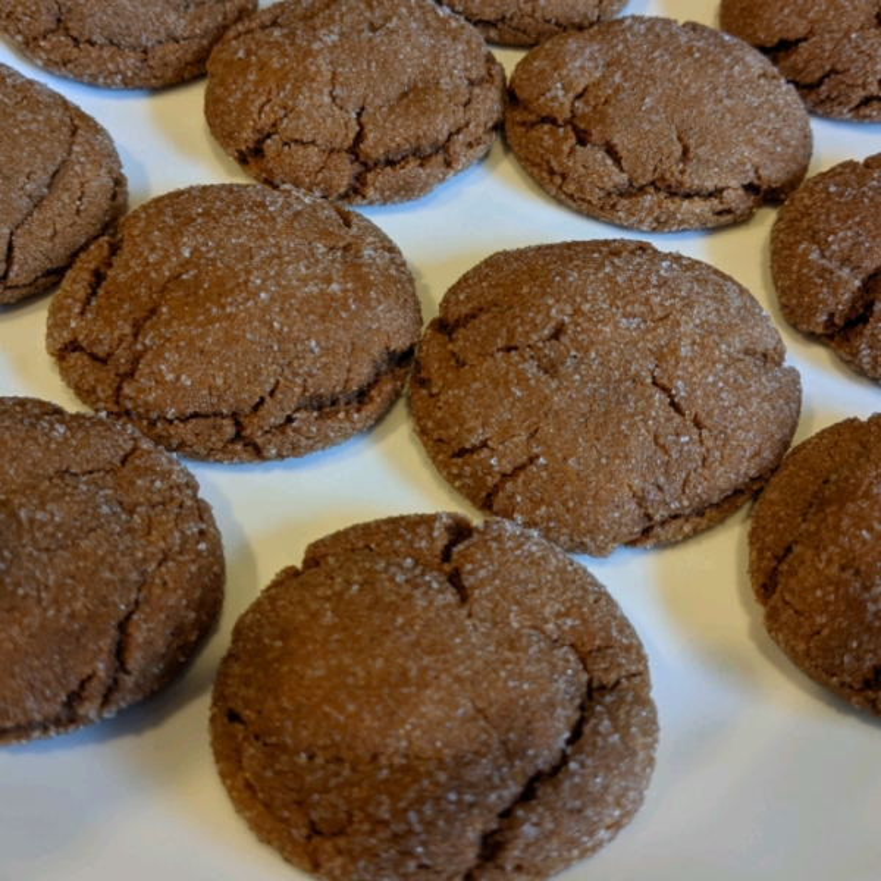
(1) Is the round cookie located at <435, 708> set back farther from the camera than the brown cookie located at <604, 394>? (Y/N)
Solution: N
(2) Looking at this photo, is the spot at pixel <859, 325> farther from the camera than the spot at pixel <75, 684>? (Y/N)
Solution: Y
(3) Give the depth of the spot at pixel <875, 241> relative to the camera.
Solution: roughly 261 mm
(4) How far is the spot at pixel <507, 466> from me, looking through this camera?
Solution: roughly 240 mm
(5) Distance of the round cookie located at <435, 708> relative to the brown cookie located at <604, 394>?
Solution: roughly 68 mm
